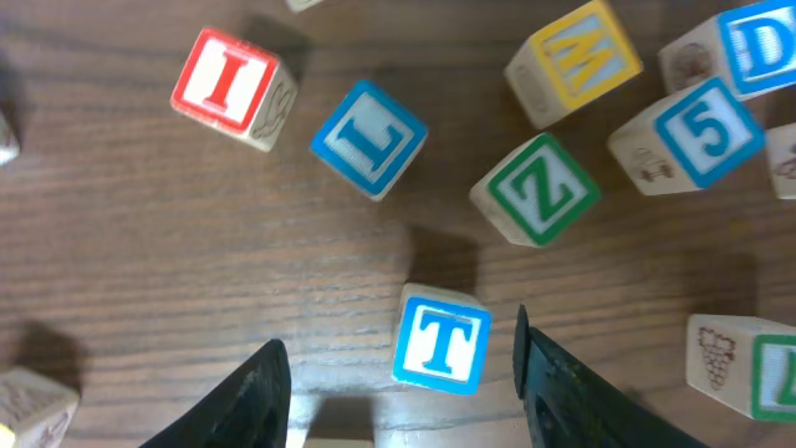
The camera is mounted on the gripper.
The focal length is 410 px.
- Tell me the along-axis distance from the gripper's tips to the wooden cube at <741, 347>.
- I'd say 4.0 cm.
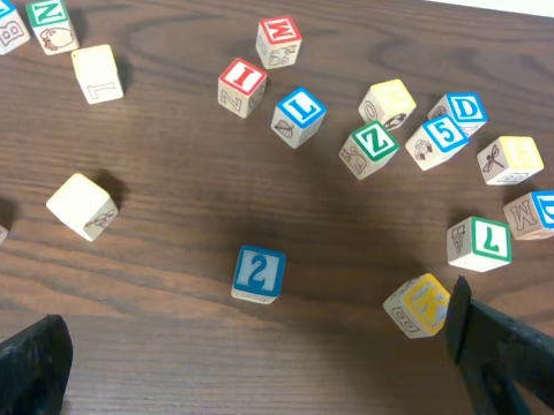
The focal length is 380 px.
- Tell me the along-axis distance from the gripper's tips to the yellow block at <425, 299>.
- I'd say 12.6 cm.
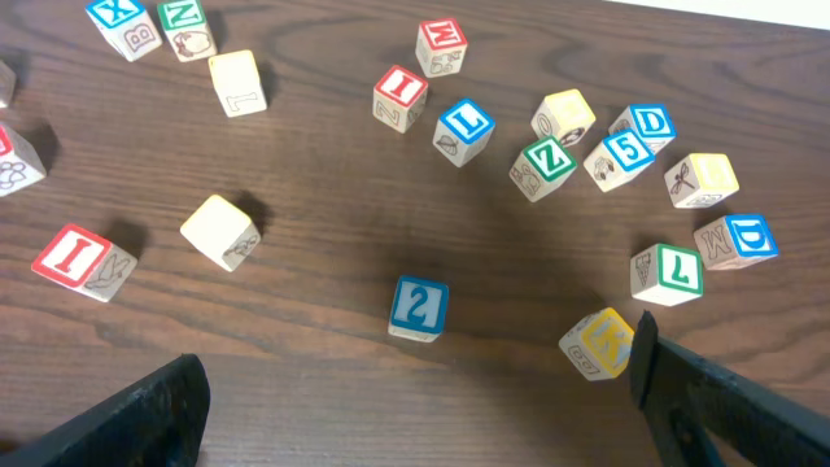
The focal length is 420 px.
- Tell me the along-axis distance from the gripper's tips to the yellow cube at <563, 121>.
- I'd say 24.0 cm.
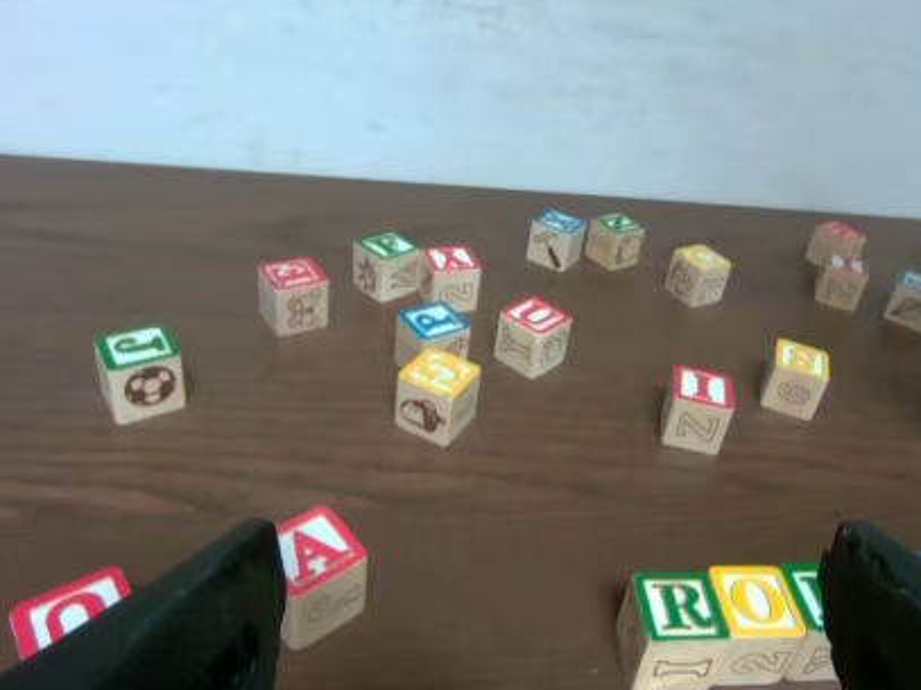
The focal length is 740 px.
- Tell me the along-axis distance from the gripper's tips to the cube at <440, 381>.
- I'd say 22.2 cm.
